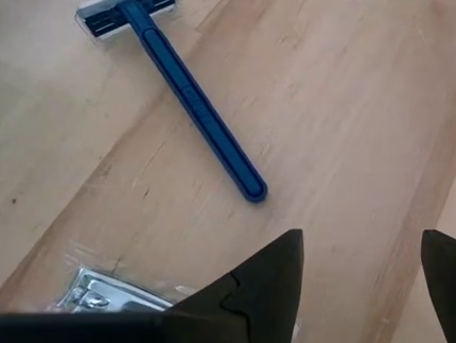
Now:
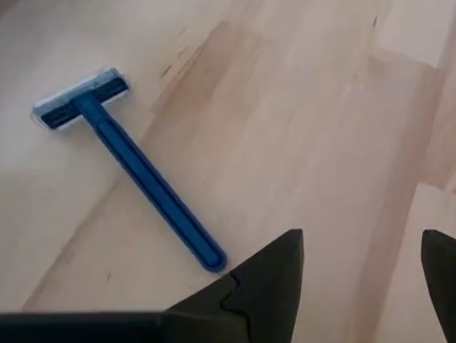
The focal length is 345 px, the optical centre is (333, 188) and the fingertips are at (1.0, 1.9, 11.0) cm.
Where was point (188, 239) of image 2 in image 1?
[231, 163]
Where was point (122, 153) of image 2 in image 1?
[167, 66]
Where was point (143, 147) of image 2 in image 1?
[188, 64]
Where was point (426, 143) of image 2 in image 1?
out of view
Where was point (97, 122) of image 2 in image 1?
[143, 30]
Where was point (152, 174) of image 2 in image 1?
[197, 91]
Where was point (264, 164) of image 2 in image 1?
[312, 99]
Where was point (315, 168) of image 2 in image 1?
[363, 111]
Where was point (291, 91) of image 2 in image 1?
[345, 26]
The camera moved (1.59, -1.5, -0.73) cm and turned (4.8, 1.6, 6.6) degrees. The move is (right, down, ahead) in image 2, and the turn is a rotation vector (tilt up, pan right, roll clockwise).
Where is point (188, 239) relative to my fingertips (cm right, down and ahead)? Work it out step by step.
In image 1: (231, 163)
Lens distortion: small
Without the rotation = (231, 163) rotated by (-4.8, -1.6, -6.6) degrees = (220, 204)
Parallax in y = 204 − 239 = -35 px
Pixels from centre = 204 − 188 = 16 px
Depth = (focal length × move down − pixels from centre × move ahead) ÷ parallax = (345 × (-1.5) − 16 × (-0.73)) ÷ (-35) = (-517.5 − (-11.68)) ÷ (-35) = -505.82 ÷ (-35) = 14.5 cm
Right of the camera = (x − centre x) × depth ÷ focal length = (188 − 333) × 14.5 ÷ 345 = -6.1 cm
Down from the camera = (y − centre y) × depth ÷ focal length = (239 − 188) × 14.5 ÷ 345 = 2.1 cm
Offset = (right, down, depth) − fingertips = (-6.1, 2.1, 14.5) − (1.0, 1.9, 11.0) = (-7.1, 0.2, 3.5) cm
Would closing now pinch that exact spot? no
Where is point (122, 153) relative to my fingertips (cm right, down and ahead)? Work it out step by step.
In image 1: (167, 66)
Lens distortion: small
Without the rotation = (167, 66) rotated by (-4.8, -1.6, -6.6) degrees = (148, 116)
Parallax in y = 116 − 153 = -37 px
Pixels from centre = 116 − 188 = -72 px
Depth = (focal length × move down − pixels from centre × move ahead) ÷ parallax = (345 × (-1.5) − (-72) × (-0.73)) ÷ (-37) = (-517.5 − 52.56) ÷ (-37) = -570.06 ÷ (-37) = 15.4 cm
Right of the camera = (x − centre x) × depth ÷ focal length = (122 − 333) × 15.4 ÷ 345 = -9.4 cm
Down from the camera = (y − centre y) × depth ÷ focal length = (153 − 188) × 15.4 ÷ 345 = -1.6 cm
Offset = (right, down, depth) − fingertips = (-9.4, -1.6, 15.4) − (1.0, 1.9, 11.0) = (-10.4, -3.5, 4.4) cm
Would closing now pinch that exact spot? no
